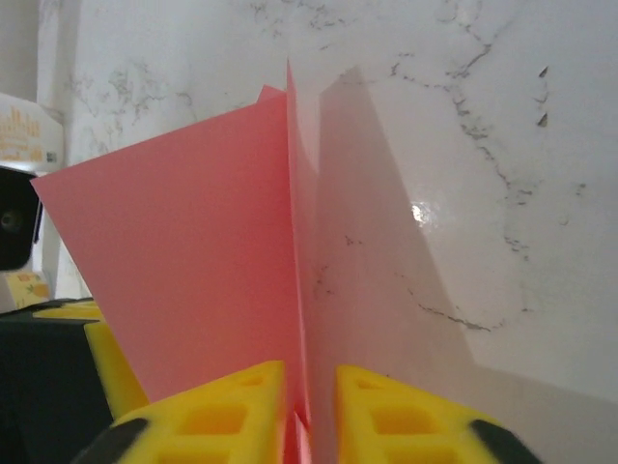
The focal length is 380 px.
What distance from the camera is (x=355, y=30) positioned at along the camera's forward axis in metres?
0.117

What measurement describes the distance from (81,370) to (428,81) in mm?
133

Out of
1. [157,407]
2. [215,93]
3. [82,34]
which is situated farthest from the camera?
[82,34]

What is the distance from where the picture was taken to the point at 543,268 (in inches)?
3.21

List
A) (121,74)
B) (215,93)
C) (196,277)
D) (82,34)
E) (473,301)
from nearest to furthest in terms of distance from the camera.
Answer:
(473,301)
(196,277)
(215,93)
(121,74)
(82,34)

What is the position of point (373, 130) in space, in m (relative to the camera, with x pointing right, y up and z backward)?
(0.019, 0.031, -0.113)

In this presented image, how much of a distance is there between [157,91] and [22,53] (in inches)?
17.61

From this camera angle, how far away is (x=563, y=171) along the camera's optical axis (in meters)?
0.079

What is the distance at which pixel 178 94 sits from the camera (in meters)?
0.201

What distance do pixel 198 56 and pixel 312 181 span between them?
0.341 ft

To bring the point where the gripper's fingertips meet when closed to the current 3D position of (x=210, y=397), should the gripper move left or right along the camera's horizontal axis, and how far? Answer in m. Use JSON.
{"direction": "left", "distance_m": 0.019}

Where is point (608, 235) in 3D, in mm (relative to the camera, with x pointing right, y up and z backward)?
(59, 0, -73)

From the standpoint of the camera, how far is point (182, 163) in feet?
0.376

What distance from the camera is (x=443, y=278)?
0.321 ft

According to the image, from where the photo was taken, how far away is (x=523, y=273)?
8.4 cm

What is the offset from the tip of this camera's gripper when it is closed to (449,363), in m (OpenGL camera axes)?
(0.036, 0.003, -0.004)

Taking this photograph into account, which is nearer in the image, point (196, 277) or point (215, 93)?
point (196, 277)

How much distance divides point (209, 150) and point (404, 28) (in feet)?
0.217

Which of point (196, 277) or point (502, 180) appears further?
point (196, 277)

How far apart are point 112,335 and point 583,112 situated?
0.447ft

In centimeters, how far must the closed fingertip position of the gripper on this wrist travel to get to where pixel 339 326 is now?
3.2

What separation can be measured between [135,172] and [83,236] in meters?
0.024

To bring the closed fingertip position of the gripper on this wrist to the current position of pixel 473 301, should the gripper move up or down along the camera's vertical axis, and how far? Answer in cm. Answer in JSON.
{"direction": "up", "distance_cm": 2.0}

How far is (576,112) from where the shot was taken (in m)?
0.077

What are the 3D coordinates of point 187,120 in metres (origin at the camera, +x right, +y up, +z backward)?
(-0.062, 0.059, -0.193)

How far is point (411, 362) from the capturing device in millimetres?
105
